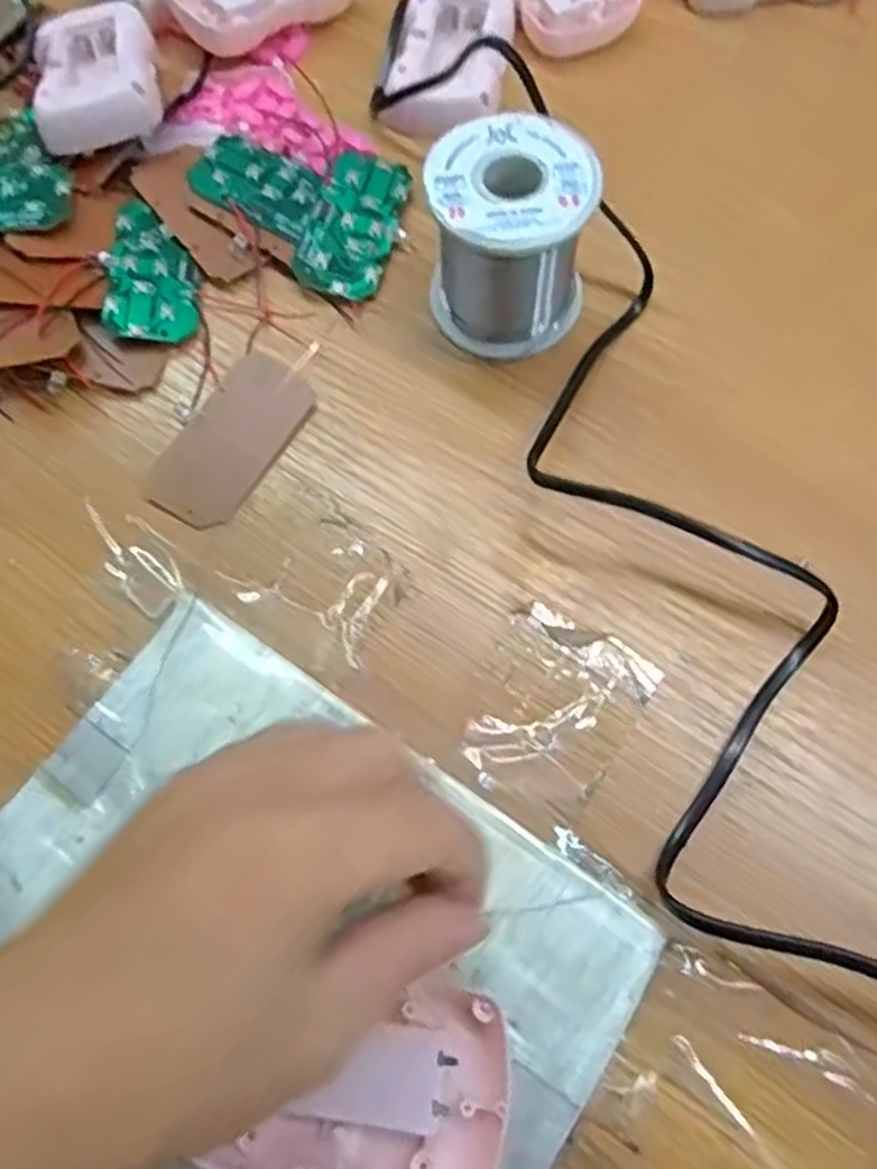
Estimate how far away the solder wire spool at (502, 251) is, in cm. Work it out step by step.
Opposite edges: (511, 112), (511, 360)
Physical size ≈ 9.6 cm
Size in pixels = 360 - 112 = 248 px
Focal length ≈ 830 px
Depth = focal length × physical size / size in pixels = 830 × 9.6 / 248 = 32.1 cm
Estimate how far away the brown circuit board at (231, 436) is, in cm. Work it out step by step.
Opposite edges: (315, 343), (175, 518)
Physical size ≈ 8.9 cm
Size in pixels = √((315 - 175)² + (518 - 343)²) = 224 px
Depth = focal length × physical size / size in pixels = 830 × 8.9 / 224 = 33.0 cm
